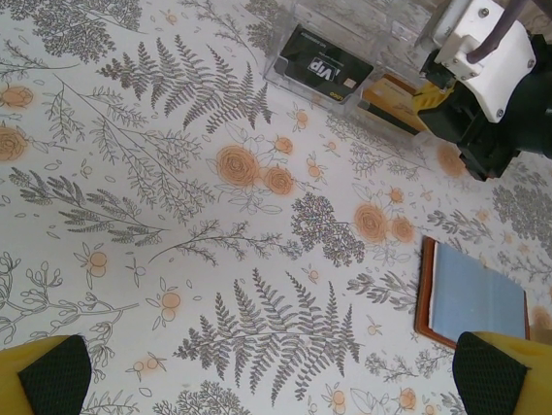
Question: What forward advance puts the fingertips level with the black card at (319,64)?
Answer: It's 33.5 cm.

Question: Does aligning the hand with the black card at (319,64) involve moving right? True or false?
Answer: true

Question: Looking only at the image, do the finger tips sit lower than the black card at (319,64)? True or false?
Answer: True.

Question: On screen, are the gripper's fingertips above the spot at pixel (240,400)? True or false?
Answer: True.

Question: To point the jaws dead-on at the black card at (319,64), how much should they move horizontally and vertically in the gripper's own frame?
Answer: You'd move 5.3 cm to the right and 4.1 cm up.

